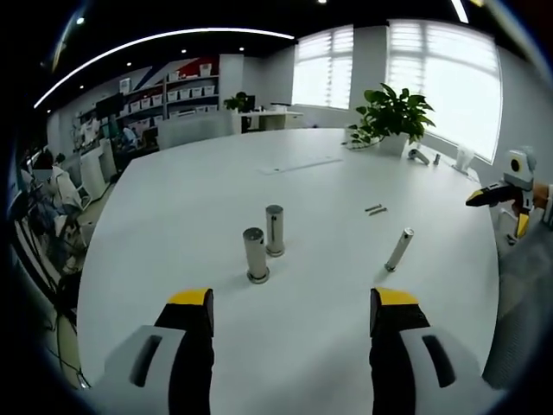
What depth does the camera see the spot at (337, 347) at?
130 millimetres from the camera.

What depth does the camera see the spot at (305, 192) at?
373 millimetres from the camera.

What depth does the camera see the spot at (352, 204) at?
343 millimetres from the camera.

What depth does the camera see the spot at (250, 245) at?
163 millimetres from the camera.

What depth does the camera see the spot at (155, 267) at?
187 millimetres from the camera.

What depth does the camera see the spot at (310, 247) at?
242 millimetres from the camera.

